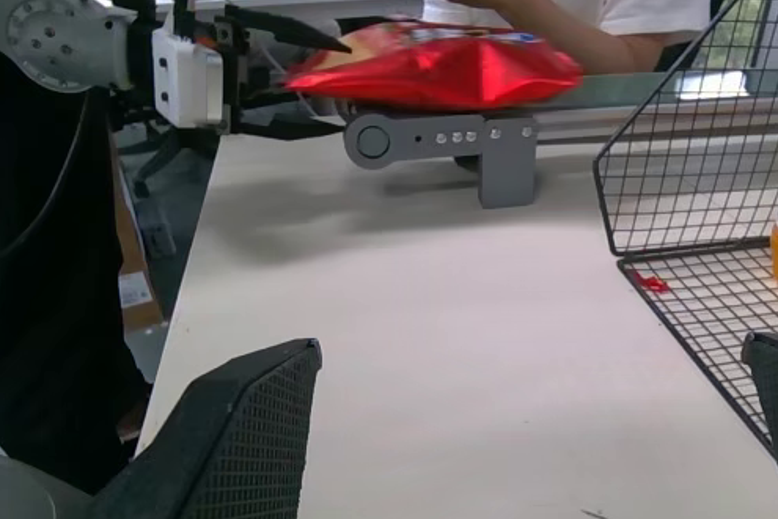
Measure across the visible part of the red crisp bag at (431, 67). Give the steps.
True span ~ 19.4 cm
Edges: (314, 55), (577, 82)
Apparent span = sqrt((577 - 314)**2 + (82 - 55)**2) = 264 px
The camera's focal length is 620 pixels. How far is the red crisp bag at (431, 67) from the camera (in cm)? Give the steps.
Distance = focal length * true span / apparent span = 620 * 19.4 / 264 = 45.6 cm
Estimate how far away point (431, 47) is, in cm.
44.3
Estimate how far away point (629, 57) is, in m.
0.805
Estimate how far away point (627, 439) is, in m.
0.286
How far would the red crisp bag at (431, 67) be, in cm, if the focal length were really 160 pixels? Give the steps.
Distance = focal length * true span / apparent span = 160 * 19.4 / 264 = 11.8 cm
